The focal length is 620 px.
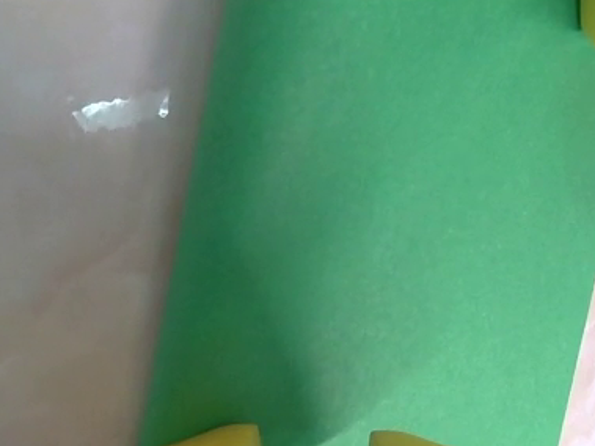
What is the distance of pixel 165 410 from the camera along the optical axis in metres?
0.084

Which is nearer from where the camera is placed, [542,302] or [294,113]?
[294,113]

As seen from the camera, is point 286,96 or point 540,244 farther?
point 540,244

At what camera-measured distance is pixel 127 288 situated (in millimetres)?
79

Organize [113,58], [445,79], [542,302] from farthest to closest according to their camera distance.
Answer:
1. [542,302]
2. [445,79]
3. [113,58]

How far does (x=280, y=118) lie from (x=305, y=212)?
0.045 ft

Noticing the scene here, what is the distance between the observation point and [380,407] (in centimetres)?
10.2

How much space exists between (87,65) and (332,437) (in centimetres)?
6.6

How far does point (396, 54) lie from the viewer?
0.090 meters

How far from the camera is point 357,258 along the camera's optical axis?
94mm

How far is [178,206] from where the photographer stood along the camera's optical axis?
0.080 meters

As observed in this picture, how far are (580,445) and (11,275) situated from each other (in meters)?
0.125

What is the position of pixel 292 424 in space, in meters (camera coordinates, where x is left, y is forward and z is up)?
(0.001, 0.094, -0.031)

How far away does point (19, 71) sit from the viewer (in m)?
0.068

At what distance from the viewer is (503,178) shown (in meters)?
0.107

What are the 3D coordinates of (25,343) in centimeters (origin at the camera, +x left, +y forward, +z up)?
(3.3, 7.4, -1.4)

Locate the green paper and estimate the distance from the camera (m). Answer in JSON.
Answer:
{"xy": [427, 165], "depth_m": 0.098}
